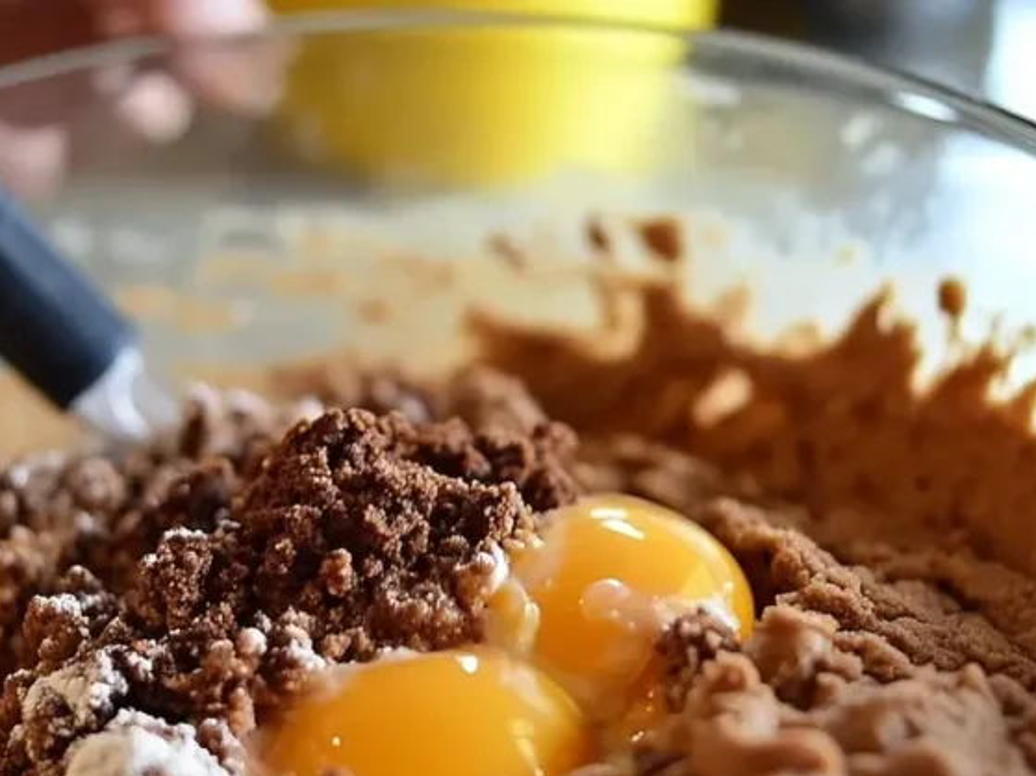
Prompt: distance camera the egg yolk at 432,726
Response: The egg yolk at 432,726 sits about 32.6 cm away.

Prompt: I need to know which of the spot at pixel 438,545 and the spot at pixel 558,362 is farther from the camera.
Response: The spot at pixel 558,362 is further.

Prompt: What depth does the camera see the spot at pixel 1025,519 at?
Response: Around 37.1 cm.

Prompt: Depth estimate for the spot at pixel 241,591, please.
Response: The camera is 34.5 cm from the spot at pixel 241,591.

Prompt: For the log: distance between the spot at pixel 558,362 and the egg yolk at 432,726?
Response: Close to 11.2 cm.

